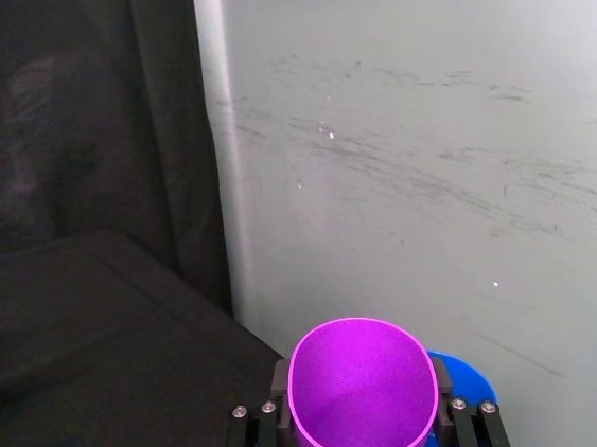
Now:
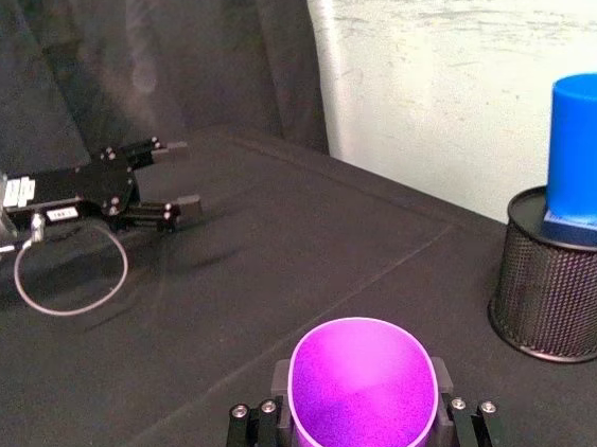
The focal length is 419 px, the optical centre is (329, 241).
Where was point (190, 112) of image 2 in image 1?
[59, 219]
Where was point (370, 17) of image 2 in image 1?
[269, 134]
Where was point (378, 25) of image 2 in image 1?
[276, 144]
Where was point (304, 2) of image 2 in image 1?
[203, 112]
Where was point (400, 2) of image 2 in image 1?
[296, 129]
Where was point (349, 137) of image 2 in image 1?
[248, 240]
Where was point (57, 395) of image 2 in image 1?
out of view
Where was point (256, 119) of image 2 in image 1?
[140, 226]
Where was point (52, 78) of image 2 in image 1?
out of view
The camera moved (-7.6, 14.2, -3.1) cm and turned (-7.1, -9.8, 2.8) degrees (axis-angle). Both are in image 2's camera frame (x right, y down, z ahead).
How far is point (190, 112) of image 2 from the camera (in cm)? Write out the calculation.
In image 1: (59, 219)
Lens distortion: small
With the camera's turn undone = (59, 219) rotated by (7.1, 9.8, -2.8) degrees = (147, 181)
Disparity in y = 181 - 112 = 69 px
Pixels from centre = 181 - 241 = -60 px
Depth = (focal length × move down - pixels from centre × move ahead) / disparity = (419 × 14.2 - (-60) × (-3.1)) / 69 = (5949.8 - 186) / 69 = 5763.8 / 69 = 83.5 cm
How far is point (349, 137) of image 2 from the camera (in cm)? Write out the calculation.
In image 1: (248, 240)
Lens distortion: small
With the camera's turn undone = (248, 240) rotated by (7.1, 9.8, -2.8) degrees = (319, 190)
Disparity in y = 190 - 137 = 53 px
Pixels from centre = 190 - 241 = -51 px
Depth = (focal length × move down - pixels from centre × move ahead) / disparity = (419 × 14.2 - (-51) × (-3.1)) / 53 = (5949.8 - 158.1) / 53 = 5791.7 / 53 = 109.3 cm
